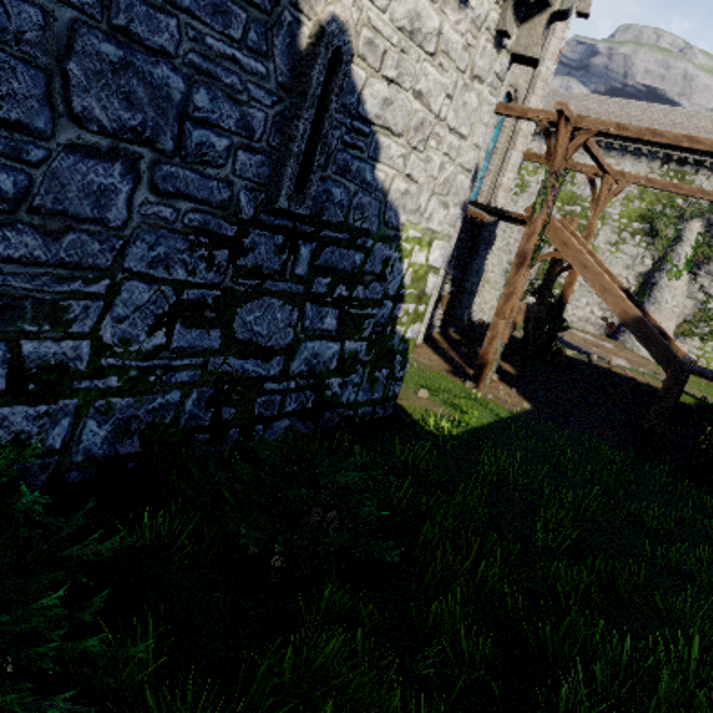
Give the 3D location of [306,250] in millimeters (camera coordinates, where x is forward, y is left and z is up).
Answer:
(7841, 656, 1449)

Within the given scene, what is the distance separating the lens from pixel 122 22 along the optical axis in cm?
490

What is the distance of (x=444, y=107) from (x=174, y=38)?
16.5ft

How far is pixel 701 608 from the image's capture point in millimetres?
7146

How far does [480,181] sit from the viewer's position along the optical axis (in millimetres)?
20223

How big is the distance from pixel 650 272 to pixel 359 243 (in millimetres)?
36555

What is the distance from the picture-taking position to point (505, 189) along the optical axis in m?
20.5

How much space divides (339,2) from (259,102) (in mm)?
1584

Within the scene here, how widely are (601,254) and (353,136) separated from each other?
1489 inches

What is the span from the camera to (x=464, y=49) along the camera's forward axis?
29.4 ft

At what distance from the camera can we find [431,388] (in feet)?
46.5

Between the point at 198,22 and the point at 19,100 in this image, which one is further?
the point at 198,22

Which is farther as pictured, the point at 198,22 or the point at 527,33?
the point at 527,33

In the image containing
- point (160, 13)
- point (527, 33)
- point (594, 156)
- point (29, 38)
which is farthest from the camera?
point (594, 156)

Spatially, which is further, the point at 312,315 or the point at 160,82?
the point at 312,315

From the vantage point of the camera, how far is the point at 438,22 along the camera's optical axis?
8.20 m

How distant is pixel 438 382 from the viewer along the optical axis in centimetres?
1581

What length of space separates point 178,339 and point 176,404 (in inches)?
33.8

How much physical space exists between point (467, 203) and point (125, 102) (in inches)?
577

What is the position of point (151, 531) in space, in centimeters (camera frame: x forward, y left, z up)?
(592, 203, -172)

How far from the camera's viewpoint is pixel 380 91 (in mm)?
7784

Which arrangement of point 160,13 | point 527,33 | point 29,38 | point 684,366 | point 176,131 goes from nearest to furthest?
point 29,38, point 160,13, point 176,131, point 527,33, point 684,366

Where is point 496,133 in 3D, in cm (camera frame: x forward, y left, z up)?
(1981, -493, 785)
